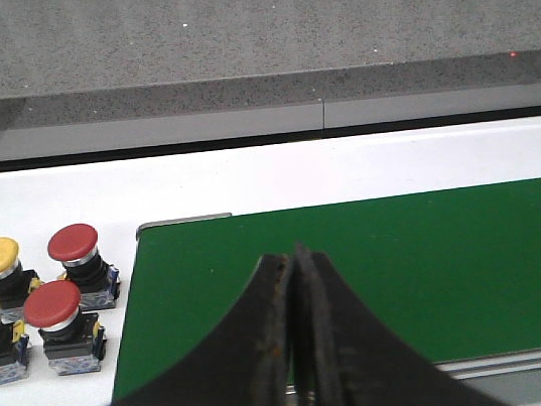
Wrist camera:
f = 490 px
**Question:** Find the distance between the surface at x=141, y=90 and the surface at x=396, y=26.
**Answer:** 31.1cm.

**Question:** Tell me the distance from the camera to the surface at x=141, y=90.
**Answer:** 53.4cm.

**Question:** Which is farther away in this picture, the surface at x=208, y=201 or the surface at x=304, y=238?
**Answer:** The surface at x=208, y=201.

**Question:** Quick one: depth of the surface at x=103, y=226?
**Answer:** 51.8cm.

